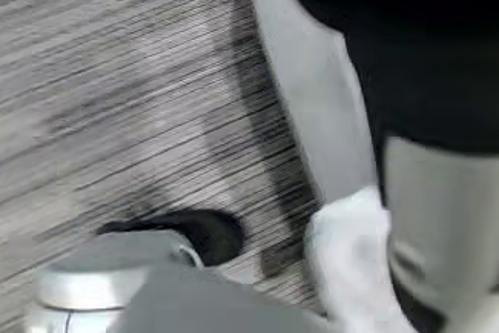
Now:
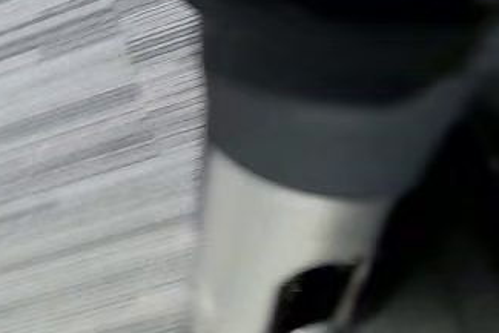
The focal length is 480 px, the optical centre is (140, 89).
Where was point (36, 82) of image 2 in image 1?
out of view
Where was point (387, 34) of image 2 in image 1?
on the gripper
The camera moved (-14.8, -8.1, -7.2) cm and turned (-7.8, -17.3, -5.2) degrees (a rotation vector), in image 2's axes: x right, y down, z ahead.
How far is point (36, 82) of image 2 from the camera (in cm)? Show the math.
Match in image 1: out of view, so can't triangulate
Estimated depth ≈ 71.3 cm
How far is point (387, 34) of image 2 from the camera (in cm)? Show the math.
Match in image 1: it moves with the camera, so can't triangulate
Estimated depth ≈ 5.9 cm
